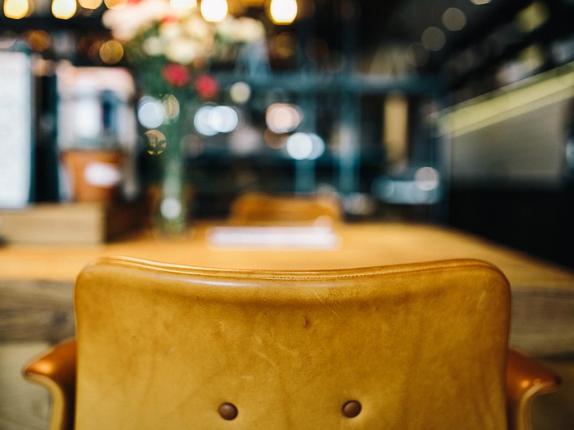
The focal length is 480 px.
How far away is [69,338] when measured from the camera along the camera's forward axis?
3.41ft

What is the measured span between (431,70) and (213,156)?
4686 millimetres

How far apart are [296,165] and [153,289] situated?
5.65 metres

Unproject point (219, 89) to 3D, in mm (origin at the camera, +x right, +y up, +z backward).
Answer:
(-254, 472, -1797)

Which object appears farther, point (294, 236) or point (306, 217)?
point (306, 217)

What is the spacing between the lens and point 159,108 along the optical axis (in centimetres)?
165

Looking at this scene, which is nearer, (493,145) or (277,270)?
(277,270)

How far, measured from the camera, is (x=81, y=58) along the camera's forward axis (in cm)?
234

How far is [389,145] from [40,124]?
9405 millimetres

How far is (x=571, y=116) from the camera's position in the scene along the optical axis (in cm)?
420

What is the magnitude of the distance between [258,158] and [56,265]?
4986 millimetres

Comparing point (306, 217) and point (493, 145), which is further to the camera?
point (493, 145)

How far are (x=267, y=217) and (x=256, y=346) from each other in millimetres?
1925

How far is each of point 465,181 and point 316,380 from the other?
26.3 feet

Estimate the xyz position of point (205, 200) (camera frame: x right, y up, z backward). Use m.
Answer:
(-1.05, 0.18, -6.20)

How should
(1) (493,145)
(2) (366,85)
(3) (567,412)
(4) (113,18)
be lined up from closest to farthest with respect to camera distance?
1. (4) (113,18)
2. (3) (567,412)
3. (2) (366,85)
4. (1) (493,145)

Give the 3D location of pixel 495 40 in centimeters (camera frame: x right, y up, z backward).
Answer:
(266, 223, -605)

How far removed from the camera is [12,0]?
4079 mm

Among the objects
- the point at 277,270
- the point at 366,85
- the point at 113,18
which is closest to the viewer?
the point at 277,270

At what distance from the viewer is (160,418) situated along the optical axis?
1.90 ft

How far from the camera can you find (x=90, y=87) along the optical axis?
8.29 feet

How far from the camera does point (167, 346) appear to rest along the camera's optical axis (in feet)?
1.87

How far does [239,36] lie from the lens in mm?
1702
